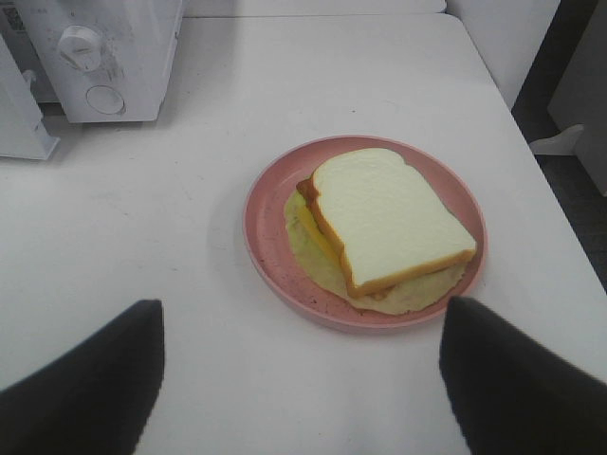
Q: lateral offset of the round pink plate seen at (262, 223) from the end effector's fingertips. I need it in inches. 1.2 to the left
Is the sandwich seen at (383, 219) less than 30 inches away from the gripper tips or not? Yes.
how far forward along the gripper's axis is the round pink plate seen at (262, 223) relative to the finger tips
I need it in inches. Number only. 11.8
